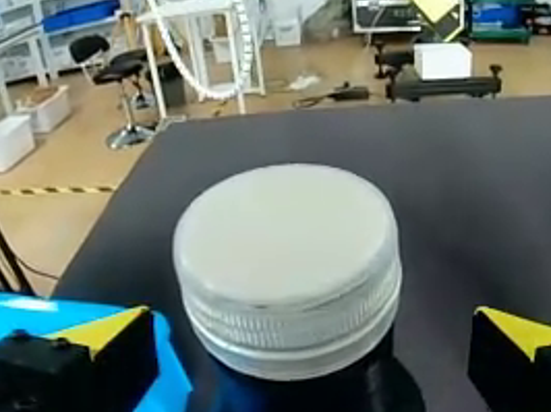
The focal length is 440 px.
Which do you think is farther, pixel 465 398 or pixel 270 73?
pixel 270 73

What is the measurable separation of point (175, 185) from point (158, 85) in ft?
6.00

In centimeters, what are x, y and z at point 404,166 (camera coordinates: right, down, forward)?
(13.8, -4.1, 45.5)

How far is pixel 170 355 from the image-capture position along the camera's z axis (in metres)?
0.23

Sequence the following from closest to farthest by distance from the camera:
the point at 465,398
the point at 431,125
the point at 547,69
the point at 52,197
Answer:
the point at 465,398 → the point at 431,125 → the point at 52,197 → the point at 547,69

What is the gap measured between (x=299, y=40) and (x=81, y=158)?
2.33 m

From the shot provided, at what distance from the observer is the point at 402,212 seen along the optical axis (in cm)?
39.2

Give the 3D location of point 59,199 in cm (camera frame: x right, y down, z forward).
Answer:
(-108.6, -0.9, 200.6)

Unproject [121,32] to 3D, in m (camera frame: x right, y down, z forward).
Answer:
(-1.455, -1.544, 3.621)

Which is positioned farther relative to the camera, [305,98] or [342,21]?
[342,21]

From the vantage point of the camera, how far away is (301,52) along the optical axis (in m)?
3.50

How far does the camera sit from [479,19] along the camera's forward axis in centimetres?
328.2

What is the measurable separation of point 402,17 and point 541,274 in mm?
3223

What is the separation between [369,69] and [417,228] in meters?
2.81

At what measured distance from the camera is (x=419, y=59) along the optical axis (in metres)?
2.27

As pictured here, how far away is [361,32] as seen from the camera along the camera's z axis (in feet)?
10.99

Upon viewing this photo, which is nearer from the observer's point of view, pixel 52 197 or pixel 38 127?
pixel 52 197

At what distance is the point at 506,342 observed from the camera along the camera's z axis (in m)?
0.08

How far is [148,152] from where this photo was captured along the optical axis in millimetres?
556

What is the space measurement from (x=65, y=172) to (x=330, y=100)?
161.3cm

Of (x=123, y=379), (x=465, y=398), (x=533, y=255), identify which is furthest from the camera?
(x=533, y=255)

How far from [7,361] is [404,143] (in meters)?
0.48

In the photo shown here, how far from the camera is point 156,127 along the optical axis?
7.913 ft
